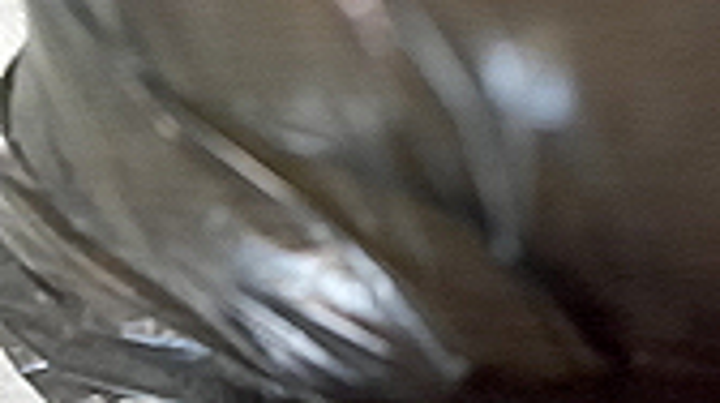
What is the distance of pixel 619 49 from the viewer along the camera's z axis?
0.194 ft

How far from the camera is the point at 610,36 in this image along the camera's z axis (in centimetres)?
5.9

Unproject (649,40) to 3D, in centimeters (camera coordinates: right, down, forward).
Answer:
(4.3, -2.4, 5.8)

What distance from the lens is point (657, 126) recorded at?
0.053m

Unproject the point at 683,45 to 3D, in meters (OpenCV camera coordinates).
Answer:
(0.046, -0.022, 0.055)

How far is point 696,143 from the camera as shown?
0.167 feet

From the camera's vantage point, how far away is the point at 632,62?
0.195ft

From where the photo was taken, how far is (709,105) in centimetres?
5.0

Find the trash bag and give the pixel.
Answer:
(323, 267)

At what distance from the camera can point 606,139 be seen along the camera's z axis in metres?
0.064

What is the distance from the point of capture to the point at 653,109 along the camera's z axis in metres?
0.054
